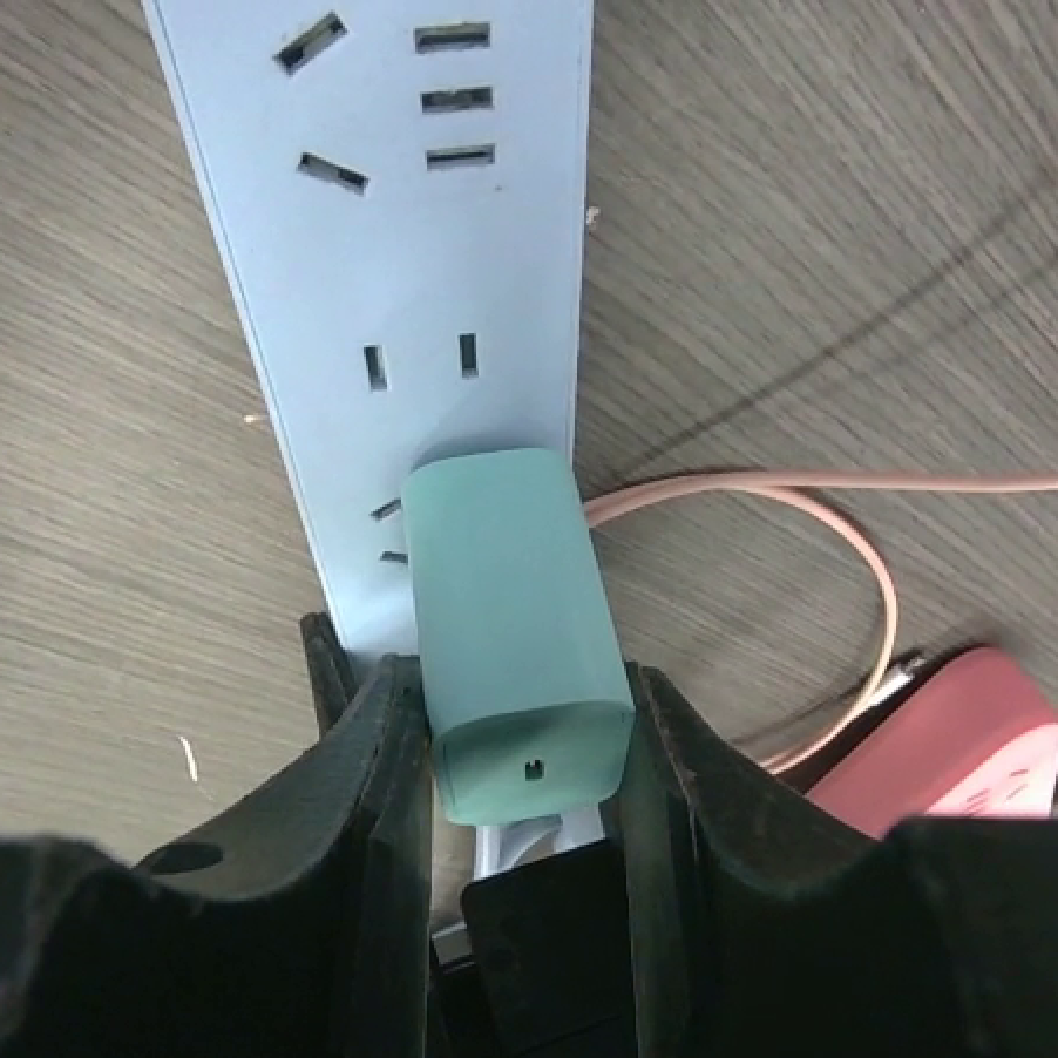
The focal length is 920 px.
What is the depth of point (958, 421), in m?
0.202
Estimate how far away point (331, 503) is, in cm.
15.3
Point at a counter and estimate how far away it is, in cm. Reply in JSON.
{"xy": [12, 468], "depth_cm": 17.3}
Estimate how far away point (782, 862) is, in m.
0.070
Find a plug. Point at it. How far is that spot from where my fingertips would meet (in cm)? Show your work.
Where the fingertips would meet: pixel (533, 681), depth: about 14.9 cm
Plug: pixel (503, 597), depth: about 12.9 cm
Ahead = object depth - fingertip depth = 12.9 - 14.9 = -2.0 cm
Right of the fingertips: about -0.4 cm
Down from the fingertips: about -1.4 cm
Total distance = sqrt(ahead^2 + right^2 + down^2) = sqrt((-2.0)^2 + (-0.4)^2 + (-1.4)^2) = 2.5 cm
